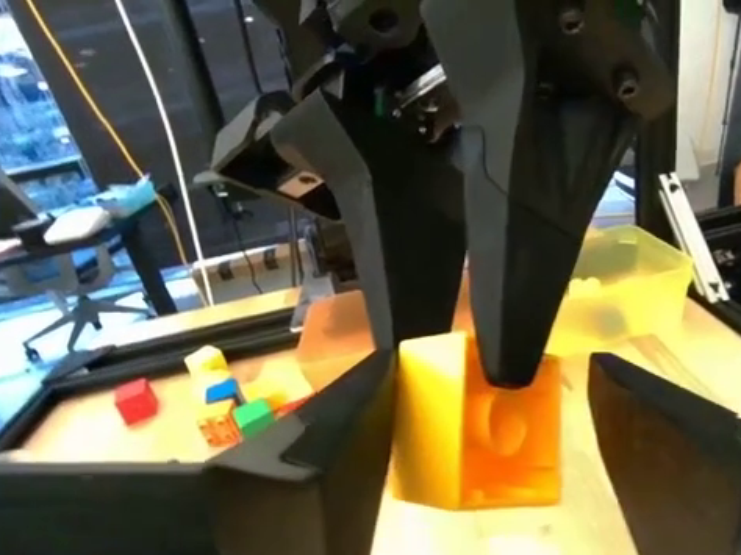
Towing the orange block near (216, 422) and the yellow block near (477, 430) away from the lens together, is the orange block near (216, 422) the trailing one?

No

If the orange block near (216, 422) gets picked up only if it is not closer to the camera than the yellow block near (477, 430), does the orange block near (216, 422) get picked up?

Yes

If a flashlight at the yellow block near (477, 430) were aimed straight at the orange block near (216, 422), which way across the photo would its beam point, left or right?

Left

To crop this photo so the orange block near (216, 422) stays in but the yellow block near (477, 430) is cut off, which side should I trim from, left or right?

Right

